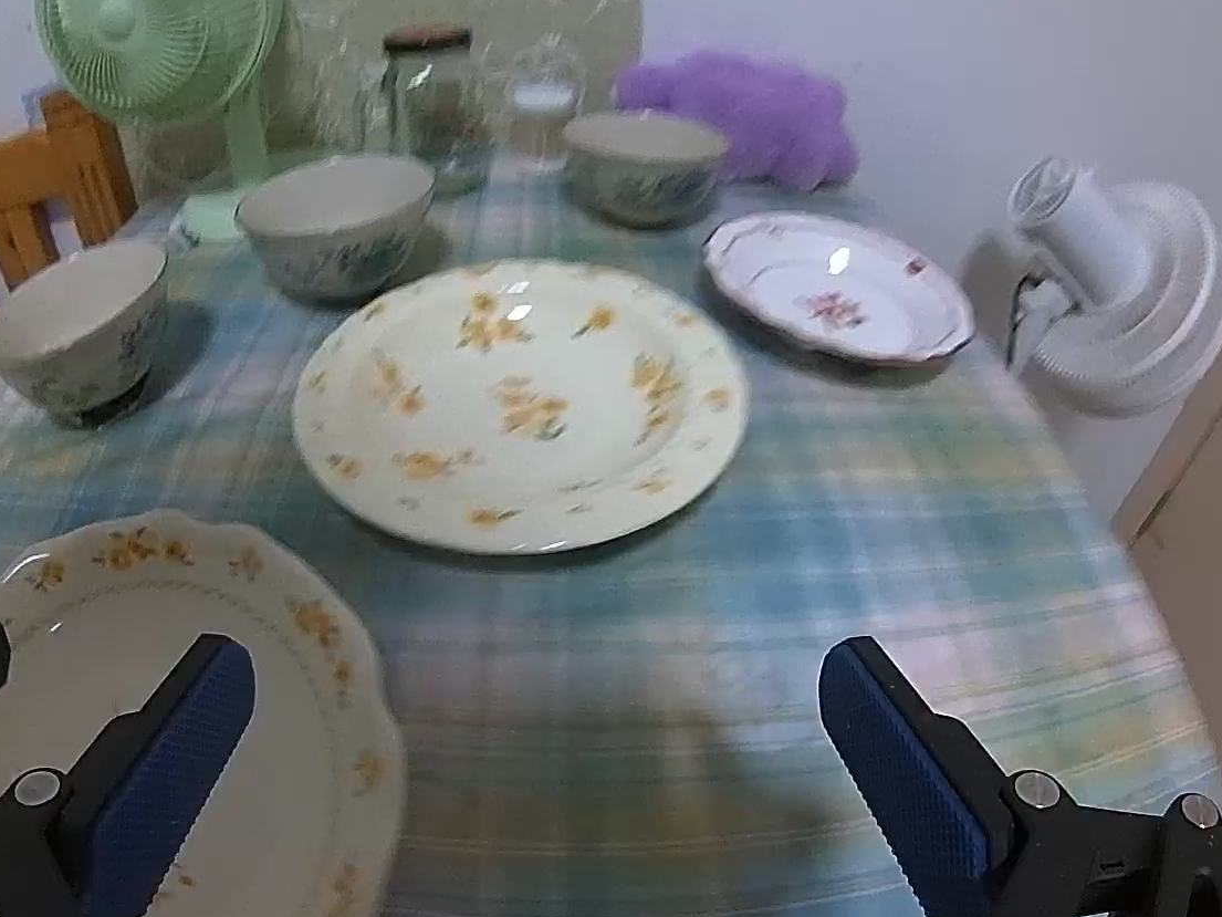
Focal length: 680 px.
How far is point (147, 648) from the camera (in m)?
0.225
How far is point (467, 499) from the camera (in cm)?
25.9
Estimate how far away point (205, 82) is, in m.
0.396
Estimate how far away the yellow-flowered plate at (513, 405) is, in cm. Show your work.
Physical size ≈ 20.4 cm
Edges: (294, 407), (747, 407)
Apparent size = 747 − 294 = 453 px
Distance from the camera = focal length × physical size ÷ apparent size = 680 × 20.4 ÷ 453 = 30.6 cm
